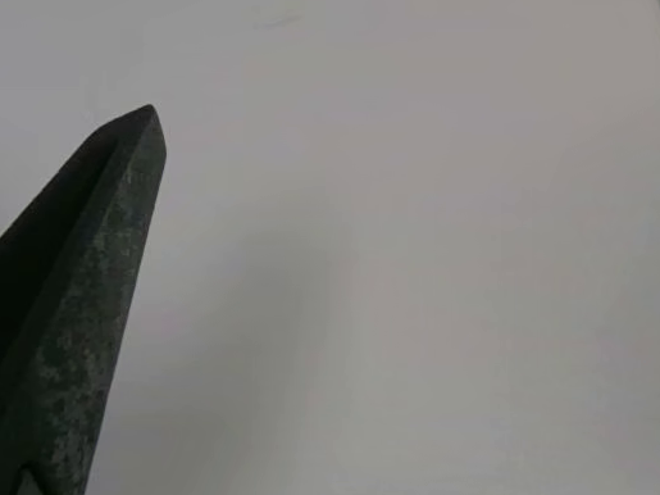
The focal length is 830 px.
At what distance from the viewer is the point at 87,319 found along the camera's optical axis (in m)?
0.096

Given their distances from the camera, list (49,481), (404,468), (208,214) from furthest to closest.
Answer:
1. (208,214)
2. (404,468)
3. (49,481)

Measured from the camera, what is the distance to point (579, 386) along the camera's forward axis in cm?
25.7

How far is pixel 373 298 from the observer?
0.267m

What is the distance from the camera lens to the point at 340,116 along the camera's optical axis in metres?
0.283

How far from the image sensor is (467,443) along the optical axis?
0.255 metres

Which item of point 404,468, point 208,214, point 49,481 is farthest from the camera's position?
point 208,214

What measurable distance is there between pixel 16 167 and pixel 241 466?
0.406 feet

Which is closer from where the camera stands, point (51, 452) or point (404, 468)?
point (51, 452)

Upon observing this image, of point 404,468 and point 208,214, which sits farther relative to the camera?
point 208,214

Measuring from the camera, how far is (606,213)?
270mm

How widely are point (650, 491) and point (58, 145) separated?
220 mm

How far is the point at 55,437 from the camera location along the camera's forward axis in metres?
0.086

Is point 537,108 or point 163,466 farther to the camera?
point 537,108

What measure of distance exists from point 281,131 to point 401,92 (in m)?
0.044

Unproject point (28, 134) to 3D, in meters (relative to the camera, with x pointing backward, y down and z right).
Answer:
(-0.287, -0.039, -0.101)

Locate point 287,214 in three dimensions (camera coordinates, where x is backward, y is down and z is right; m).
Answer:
(-0.276, -0.011, -0.013)

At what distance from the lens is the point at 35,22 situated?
298 millimetres

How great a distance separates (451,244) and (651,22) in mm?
113

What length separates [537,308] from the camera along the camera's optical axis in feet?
0.864

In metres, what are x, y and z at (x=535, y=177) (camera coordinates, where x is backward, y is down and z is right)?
(-0.274, -0.024, 0.070)

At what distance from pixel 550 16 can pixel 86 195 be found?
0.749ft

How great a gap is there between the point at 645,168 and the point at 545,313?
6.2 cm
